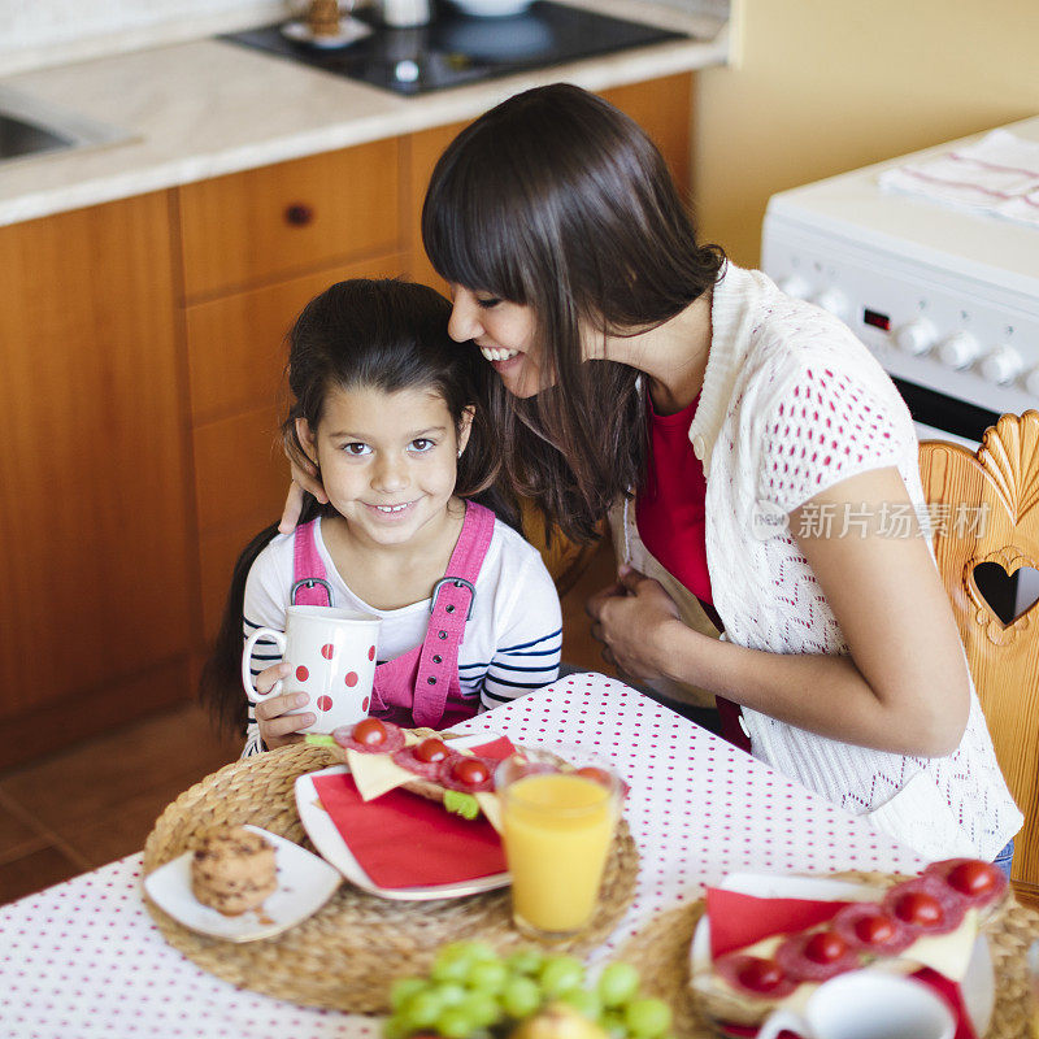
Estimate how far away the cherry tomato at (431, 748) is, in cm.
106.5
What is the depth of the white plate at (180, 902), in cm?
95.7
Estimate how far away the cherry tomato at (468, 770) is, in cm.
104.2
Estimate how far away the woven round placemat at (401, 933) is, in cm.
93.8
